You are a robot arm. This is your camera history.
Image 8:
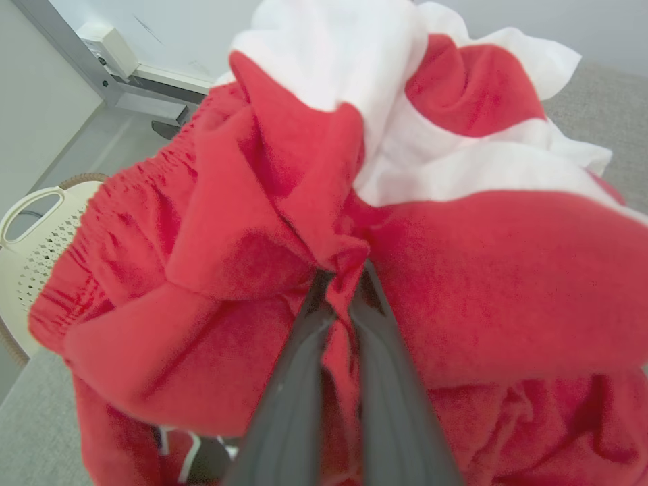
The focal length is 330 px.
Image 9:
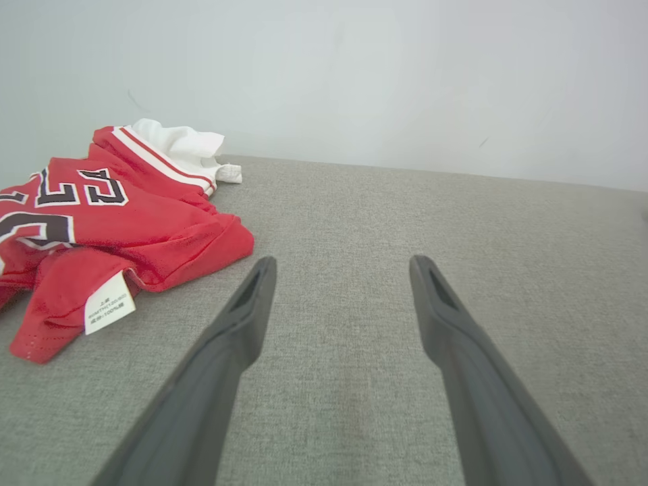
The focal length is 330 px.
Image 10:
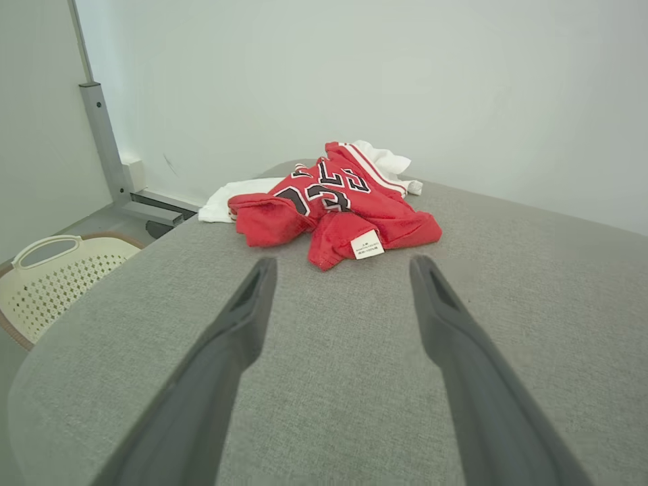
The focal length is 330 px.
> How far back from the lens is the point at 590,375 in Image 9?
Roughly 17.9 centimetres.
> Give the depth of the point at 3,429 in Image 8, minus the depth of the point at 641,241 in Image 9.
-13.3 centimetres.
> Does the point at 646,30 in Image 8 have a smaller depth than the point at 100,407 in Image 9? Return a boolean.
False
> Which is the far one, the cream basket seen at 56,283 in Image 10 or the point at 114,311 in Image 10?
The cream basket seen at 56,283 in Image 10.
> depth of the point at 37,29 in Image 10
Roughly 64.9 centimetres.
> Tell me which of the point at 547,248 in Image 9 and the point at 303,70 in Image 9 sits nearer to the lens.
The point at 547,248 in Image 9.
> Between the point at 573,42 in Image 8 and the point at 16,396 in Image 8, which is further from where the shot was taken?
The point at 573,42 in Image 8.
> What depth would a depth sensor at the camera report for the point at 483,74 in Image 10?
Roughly 57.0 centimetres.
